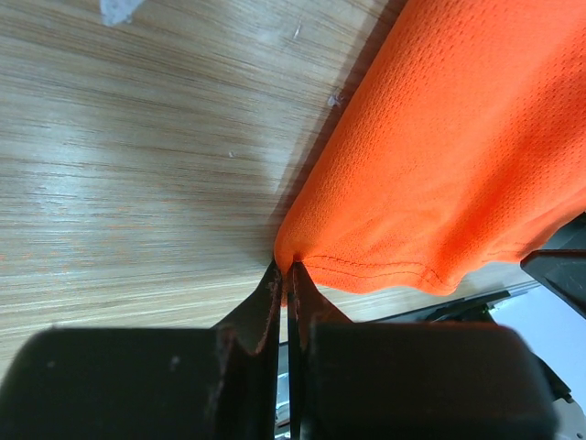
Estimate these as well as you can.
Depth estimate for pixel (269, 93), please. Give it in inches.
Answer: roughly 2.9 in
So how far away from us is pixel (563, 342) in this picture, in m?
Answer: roughly 0.679 m
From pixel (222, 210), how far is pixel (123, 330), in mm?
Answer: roughly 71 mm
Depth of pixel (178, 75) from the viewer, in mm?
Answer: roughly 63 mm
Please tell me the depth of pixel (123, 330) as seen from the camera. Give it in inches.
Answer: roughly 1.3 in
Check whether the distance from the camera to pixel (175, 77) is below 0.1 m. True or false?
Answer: true
